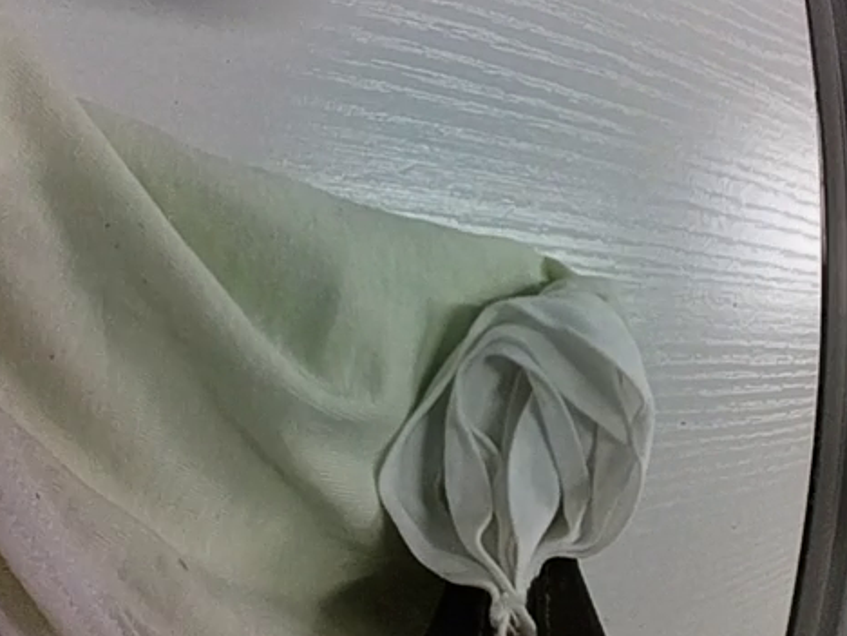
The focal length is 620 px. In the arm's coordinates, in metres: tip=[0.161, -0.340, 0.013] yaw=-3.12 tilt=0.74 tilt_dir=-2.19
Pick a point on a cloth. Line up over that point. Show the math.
Cloth: pixel (516, 464)
Spot straight below the gripper: (486, 552)
Error right in the image ≈ -0.004 m
Error up in the image ≈ 0.020 m
Image right, in the arm's axes = (cos(yaw), sin(yaw)) = (cos(-3.12), sin(-3.12)) = (-1.000, -0.022)
Image up, in the arm's axes = (-sin(yaw), cos(yaw)) = (0.022, -1.000)
Move = error right · image right + error up · image up = -0.004 · (-1.000, -0.022) + 0.020 · (0.022, -1.000) = (0.004, -0.020) m
Target = tip + move = (0.161, -0.340) + (0.004, -0.020) = (0.165, -0.360) m
Length of the move = √(0.004² + (-0.020)²) = 0.02040 m
Lined up to begin with (within 0.02 m)? 0.02040 ≥ 0.02, so no
